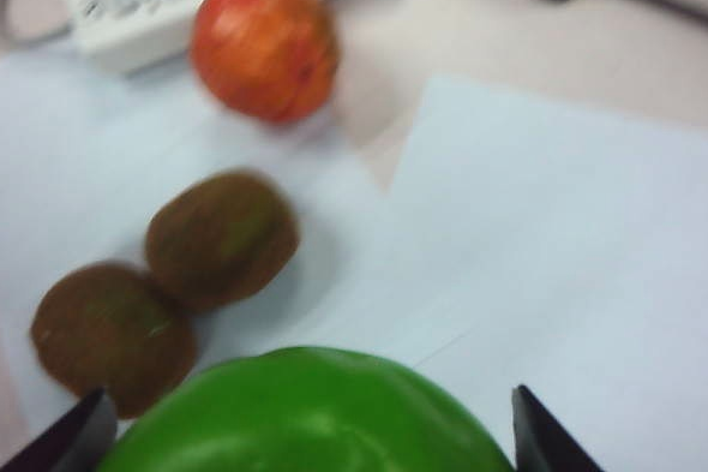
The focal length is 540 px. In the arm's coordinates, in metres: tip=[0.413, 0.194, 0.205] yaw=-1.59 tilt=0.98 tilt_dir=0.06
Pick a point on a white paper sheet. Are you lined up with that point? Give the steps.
White paper sheet: at (569, 256)
Going straight down, the gripper lands at: (311, 394)
Gap right in the picture ≈ 0.089 m
Gap up in the picture ≈ 0.073 m
Picture right, in the arm's axes = (cos(yaw), sin(yaw)) = (cos(-1.59), sin(-1.59)) = (-0.019, -1.000)
Picture up, in the arm's axes = (-sin(yaw), cos(yaw)) = (1.000, -0.019)
Move = gap right · picture right + gap up · picture up = 0.089 · (-0.019, -1.000) + 0.073 · (1.000, -0.019) = (0.071, -0.090) m
Target = tip + move = (0.413, 0.194) + (0.071, -0.090) = (0.484, 0.104) m
Length of the move = √(0.071² + (-0.090)²) = 0.115 m
Lined up (within 0.02 m)? 0.115 ≥ 0.02, so no
